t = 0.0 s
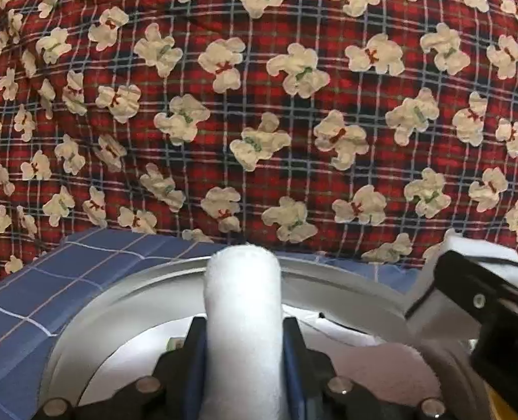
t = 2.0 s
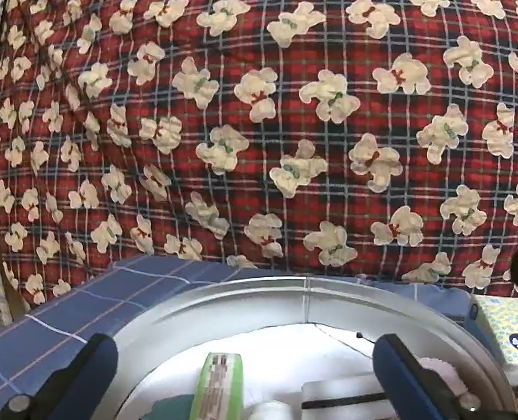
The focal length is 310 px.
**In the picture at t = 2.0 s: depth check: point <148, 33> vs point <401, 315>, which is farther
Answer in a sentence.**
Of point <148, 33> and point <401, 315>, the one farther from the camera is point <148, 33>.

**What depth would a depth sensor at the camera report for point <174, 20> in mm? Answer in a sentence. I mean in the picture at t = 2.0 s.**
Seen from the camera, point <174, 20> lies at a depth of 408 millimeters.

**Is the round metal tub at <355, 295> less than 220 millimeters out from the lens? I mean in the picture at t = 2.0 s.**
Nope.

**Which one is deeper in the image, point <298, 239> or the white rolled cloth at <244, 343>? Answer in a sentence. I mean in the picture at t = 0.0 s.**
Of the white rolled cloth at <244, 343> and point <298, 239>, the camera is farther from point <298, 239>.

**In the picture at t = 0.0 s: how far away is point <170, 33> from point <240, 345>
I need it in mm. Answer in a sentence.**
The direct distance between point <240, 345> and point <170, 33> works out to 413 millimeters.

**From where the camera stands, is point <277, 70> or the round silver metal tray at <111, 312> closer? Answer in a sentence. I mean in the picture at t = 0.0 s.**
For point <277, 70> versus the round silver metal tray at <111, 312>, closer to the camera is the round silver metal tray at <111, 312>.

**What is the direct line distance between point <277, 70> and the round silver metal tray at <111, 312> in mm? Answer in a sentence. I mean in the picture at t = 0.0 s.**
The estimated distance from the round silver metal tray at <111, 312> to point <277, 70> is 327 millimeters.

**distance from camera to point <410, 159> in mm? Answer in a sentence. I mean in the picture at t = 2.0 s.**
Point <410, 159> has a depth from the camera of 370 millimeters.

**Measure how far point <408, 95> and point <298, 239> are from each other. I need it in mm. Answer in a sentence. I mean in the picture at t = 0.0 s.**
Going straight from point <408, 95> to point <298, 239> covers 253 millimeters.

